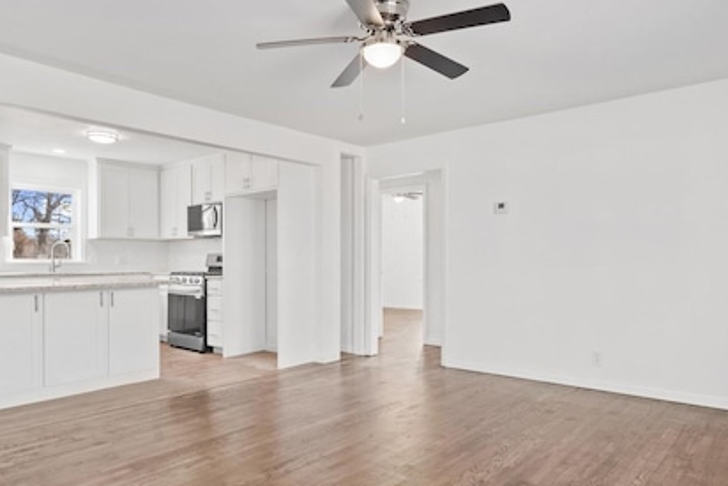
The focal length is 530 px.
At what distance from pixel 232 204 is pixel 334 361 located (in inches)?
89.4

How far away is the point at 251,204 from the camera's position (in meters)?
6.60

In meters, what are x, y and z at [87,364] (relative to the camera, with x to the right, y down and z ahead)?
(-2.36, 1.04, 4.33)

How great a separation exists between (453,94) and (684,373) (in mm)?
2914

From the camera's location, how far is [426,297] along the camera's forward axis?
7267 millimetres

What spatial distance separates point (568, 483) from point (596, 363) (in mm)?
2281

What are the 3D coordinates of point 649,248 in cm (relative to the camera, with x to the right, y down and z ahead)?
(235, 6, 451)

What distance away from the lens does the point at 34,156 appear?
6.82 meters

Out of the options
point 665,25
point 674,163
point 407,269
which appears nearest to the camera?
point 665,25

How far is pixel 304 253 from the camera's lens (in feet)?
19.6

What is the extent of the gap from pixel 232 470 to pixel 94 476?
721 millimetres

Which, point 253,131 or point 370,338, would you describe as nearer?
point 253,131

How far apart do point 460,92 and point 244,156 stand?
9.43ft

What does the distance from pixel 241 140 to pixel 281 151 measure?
53cm

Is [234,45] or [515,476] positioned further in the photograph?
[234,45]

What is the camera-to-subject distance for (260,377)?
5097mm

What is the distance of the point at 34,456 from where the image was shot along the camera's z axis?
2895 millimetres

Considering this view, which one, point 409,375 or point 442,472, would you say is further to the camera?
point 409,375

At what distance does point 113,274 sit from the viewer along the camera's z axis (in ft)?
23.9

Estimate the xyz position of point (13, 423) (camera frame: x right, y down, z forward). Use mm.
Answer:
(-2440, 1253, 3471)

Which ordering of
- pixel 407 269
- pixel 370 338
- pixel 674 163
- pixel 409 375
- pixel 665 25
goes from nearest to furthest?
pixel 665 25 → pixel 674 163 → pixel 409 375 → pixel 370 338 → pixel 407 269

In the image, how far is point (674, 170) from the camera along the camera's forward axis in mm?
4416

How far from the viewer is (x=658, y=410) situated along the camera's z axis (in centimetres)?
406
